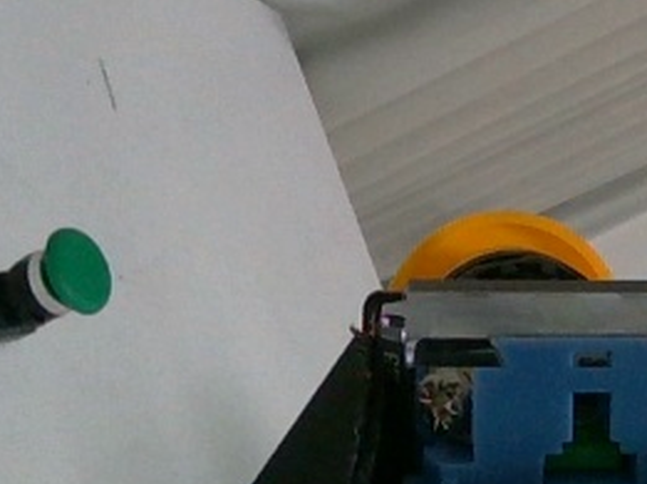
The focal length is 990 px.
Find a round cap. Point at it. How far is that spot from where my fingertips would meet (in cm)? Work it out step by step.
Where the fingertips would meet: pixel (545, 337), depth ≈ 10.2 cm
Round cap: pixel (73, 259), depth ≈ 40.8 cm
Ahead = object depth − fingertip depth = 40.8 − 10.2 = 30.6 cm
Right of the fingertips ≈ -16.9 cm
Down from the fingertips ≈ 3.2 cm
Distance = √(ahead² + right² + down²) = √(30.6² + (-16.9)² + 3.2²) = 35.1 cm
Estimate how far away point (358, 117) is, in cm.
111.5
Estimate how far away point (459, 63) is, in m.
1.082
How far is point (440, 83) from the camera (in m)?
1.134
